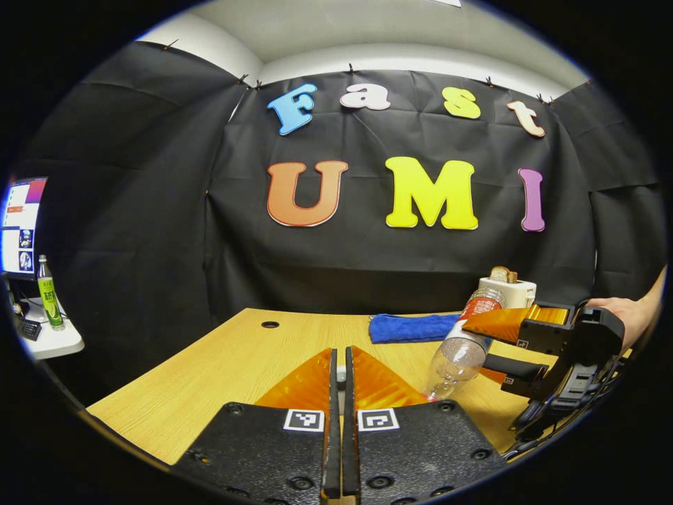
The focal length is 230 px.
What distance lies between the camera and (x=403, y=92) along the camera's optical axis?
2.273 ft

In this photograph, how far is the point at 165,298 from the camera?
56.3 cm

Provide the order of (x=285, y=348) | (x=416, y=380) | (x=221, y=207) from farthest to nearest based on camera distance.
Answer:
(x=221, y=207)
(x=285, y=348)
(x=416, y=380)

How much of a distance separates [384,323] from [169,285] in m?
0.70

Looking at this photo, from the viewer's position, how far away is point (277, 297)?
0.73m

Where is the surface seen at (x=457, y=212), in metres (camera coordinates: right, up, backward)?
(0.405, 0.156, -0.656)

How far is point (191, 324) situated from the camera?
0.63 metres

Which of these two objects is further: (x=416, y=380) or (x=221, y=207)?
(x=221, y=207)

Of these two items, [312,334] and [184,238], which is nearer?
[312,334]

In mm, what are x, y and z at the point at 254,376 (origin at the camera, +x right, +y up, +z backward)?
(-146, -246, -312)

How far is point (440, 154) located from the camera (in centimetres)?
66.8

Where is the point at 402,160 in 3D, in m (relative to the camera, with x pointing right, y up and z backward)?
(0.227, 0.369, -0.693)

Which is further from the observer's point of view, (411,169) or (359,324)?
(411,169)

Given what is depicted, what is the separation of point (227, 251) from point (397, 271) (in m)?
0.60

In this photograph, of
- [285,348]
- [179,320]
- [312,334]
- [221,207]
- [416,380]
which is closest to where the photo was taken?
[416,380]

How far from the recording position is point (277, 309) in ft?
2.41

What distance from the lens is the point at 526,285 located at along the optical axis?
1.486 ft

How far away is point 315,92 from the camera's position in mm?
764

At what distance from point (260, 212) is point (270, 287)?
0.30m

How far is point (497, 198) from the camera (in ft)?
2.05

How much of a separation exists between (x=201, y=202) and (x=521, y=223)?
47.16 inches

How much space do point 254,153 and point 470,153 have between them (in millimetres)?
848

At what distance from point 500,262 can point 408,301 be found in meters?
0.38
